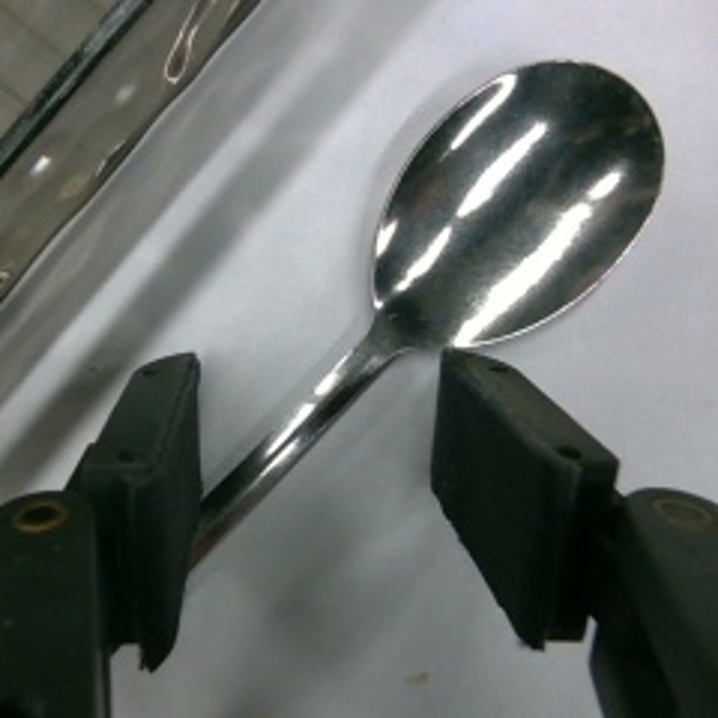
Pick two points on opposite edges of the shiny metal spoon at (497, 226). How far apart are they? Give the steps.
True span ≈ 8.2 cm
Opposite edges: (274, 487), (623, 80)
Apparent span = √((623 − 274)² + (487 − 80)²) = 536 px
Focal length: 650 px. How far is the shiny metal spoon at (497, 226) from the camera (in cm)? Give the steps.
Depth = focal length × true span / apparent span = 650 × 8.2 / 536 = 9.9 cm
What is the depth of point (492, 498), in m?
0.079
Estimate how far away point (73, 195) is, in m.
0.102
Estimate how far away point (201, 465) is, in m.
0.110
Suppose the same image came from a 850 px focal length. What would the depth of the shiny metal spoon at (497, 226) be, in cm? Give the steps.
Depth = focal length × true span / apparent span = 850 × 8.2 / 536 = 13.0 cm
